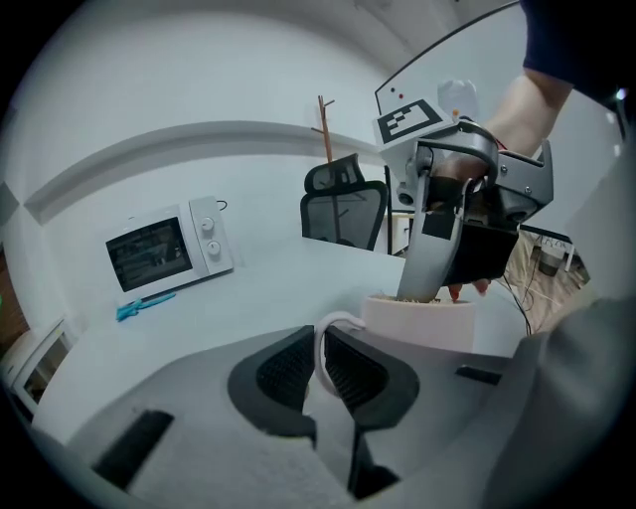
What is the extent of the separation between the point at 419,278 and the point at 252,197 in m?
0.977

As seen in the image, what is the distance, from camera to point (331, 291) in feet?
0.987

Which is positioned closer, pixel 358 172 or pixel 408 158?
pixel 408 158

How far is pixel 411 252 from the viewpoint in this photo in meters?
0.091

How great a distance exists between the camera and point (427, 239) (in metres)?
0.083

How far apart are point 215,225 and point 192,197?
518mm

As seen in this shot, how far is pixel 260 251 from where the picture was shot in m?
0.691

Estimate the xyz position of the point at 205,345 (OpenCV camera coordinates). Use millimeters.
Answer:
(-180, 148, 183)

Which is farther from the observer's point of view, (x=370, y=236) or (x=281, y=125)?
(x=281, y=125)

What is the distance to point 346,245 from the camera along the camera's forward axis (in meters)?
0.693

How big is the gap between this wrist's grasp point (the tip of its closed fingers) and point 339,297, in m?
0.174

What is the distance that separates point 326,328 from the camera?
0.325ft

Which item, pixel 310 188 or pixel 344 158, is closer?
pixel 344 158

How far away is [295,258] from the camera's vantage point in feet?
1.719

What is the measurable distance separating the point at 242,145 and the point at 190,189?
414 millimetres

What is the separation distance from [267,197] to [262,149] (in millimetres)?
326

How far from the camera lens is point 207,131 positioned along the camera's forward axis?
590mm

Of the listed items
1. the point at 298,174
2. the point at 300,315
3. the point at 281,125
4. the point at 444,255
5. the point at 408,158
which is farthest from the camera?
the point at 298,174

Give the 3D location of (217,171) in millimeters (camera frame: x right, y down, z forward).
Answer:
(-586, -475, 713)

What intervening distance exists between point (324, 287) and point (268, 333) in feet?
0.496

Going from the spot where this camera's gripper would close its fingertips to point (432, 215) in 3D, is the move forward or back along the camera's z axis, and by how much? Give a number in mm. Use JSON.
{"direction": "back", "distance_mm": 29}

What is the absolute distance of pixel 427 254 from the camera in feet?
0.273

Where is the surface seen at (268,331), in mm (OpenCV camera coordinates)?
(-77, 124, 213)

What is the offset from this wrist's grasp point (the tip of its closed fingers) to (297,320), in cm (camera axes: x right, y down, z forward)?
(-4.1, 5.8, 12.3)

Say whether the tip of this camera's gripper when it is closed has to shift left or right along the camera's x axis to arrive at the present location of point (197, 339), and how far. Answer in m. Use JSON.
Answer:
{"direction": "left", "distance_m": 0.214}

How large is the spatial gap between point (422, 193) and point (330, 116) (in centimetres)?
128.6

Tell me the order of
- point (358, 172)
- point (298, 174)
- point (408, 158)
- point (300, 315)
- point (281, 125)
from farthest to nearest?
point (298, 174) → point (281, 125) → point (358, 172) → point (300, 315) → point (408, 158)
